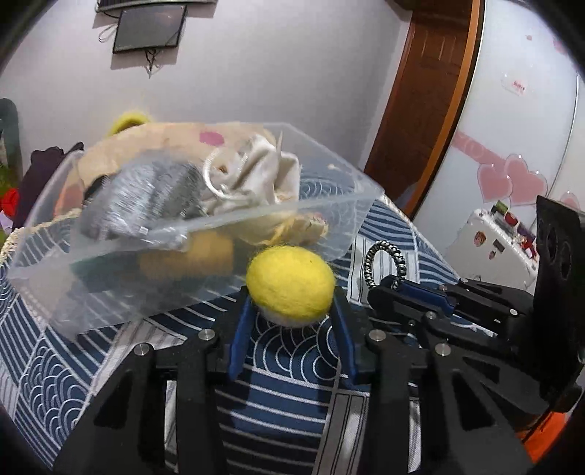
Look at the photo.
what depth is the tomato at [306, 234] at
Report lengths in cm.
This photo doesn't show any tomato.
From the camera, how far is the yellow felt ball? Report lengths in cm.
~9.7 cm
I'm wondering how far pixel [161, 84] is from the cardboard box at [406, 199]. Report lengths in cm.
I'd need a view that shows the cardboard box, and this one doesn't.
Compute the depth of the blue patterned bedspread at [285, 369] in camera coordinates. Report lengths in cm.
~11.8 cm
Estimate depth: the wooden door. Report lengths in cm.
~140.2 cm
